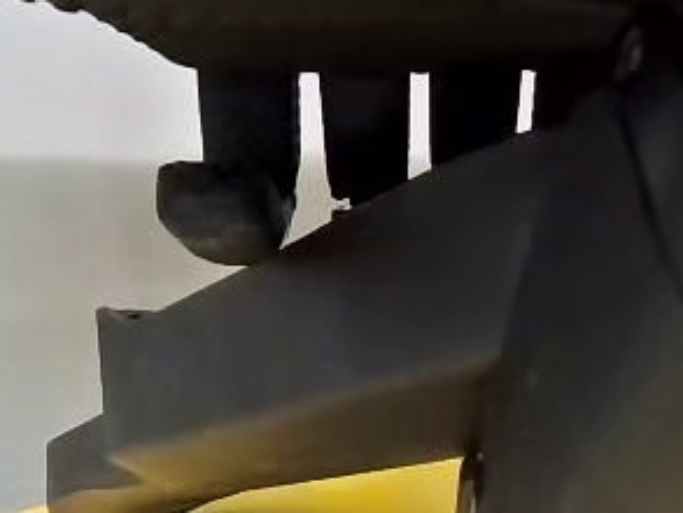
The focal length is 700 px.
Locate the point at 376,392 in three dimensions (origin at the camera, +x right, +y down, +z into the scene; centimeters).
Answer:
(0.5, 1.9, 9.9)

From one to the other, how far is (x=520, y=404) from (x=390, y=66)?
0.041 m

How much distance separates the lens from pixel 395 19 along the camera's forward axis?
66 millimetres

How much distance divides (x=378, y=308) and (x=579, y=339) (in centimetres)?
3.6

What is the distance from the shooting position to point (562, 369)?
0.068 meters

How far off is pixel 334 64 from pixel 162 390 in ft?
0.266

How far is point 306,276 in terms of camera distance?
0.110 metres

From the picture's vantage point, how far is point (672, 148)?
0.056 metres

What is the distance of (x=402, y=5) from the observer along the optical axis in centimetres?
6.4

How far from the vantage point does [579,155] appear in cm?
6.8

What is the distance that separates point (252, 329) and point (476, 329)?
0.152 ft

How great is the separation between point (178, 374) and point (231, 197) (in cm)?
3.8

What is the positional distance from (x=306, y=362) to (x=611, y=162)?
6.0cm

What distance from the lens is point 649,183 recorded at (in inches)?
2.29

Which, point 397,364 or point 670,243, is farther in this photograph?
point 397,364

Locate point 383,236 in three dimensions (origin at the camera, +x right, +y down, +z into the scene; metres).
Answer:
(0.006, -0.003, 0.097)

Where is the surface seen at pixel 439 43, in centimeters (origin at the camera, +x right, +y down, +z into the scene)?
(1.0, -2.2, 7.1)

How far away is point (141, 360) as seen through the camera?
0.476 ft

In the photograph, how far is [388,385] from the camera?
3.83 inches
